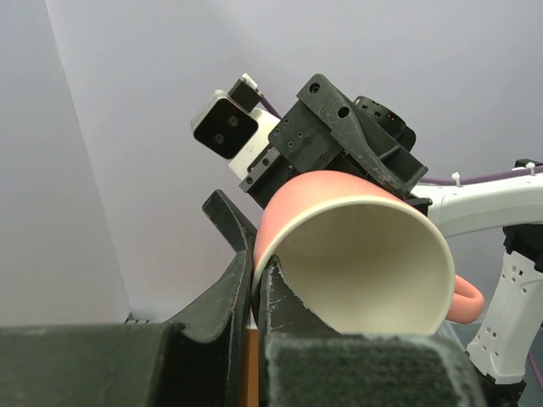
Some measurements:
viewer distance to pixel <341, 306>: 7in
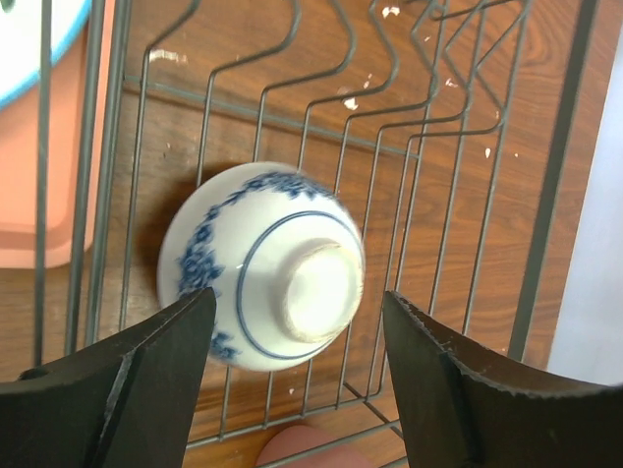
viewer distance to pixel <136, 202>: 8in
